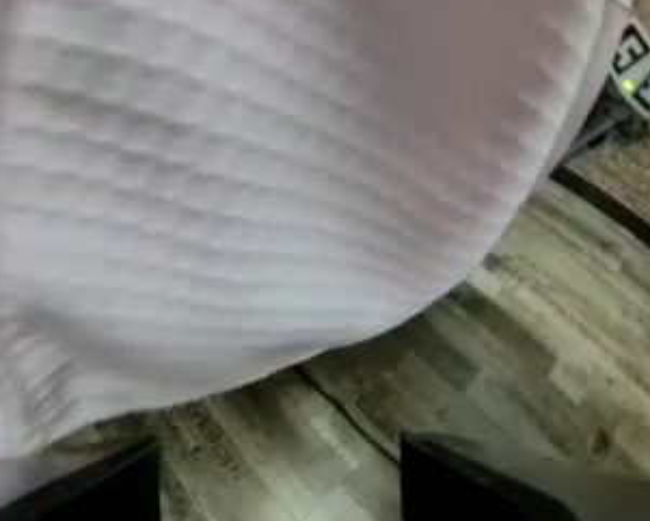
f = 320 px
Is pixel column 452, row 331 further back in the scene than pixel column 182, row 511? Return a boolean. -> True
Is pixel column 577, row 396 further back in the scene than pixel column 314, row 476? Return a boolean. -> True
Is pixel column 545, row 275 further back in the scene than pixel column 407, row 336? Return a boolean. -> True
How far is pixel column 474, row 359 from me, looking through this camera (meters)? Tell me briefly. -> 0.705 m or so.
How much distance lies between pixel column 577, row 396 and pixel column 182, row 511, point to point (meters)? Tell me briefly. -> 0.883 m
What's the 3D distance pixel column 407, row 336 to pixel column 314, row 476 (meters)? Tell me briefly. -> Somewhere around 0.367 m.
